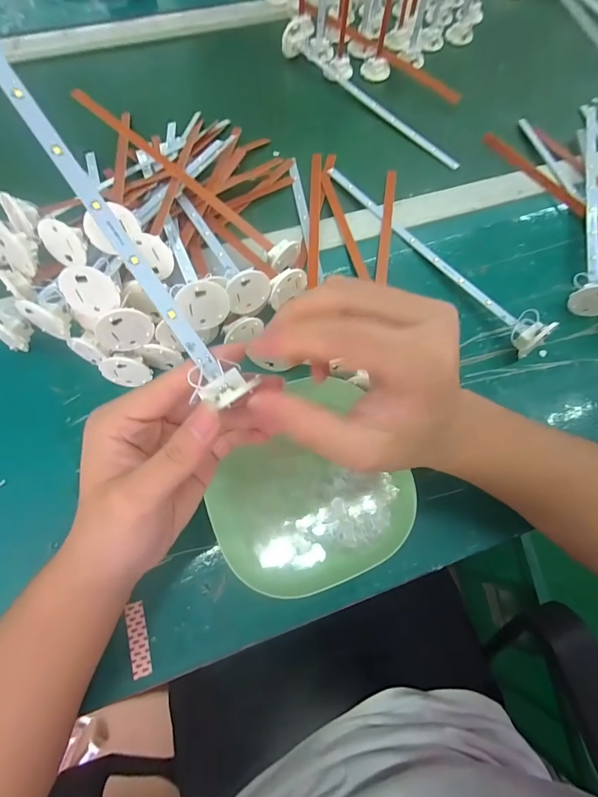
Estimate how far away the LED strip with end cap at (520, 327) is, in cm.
34.8
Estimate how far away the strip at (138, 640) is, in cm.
24.5
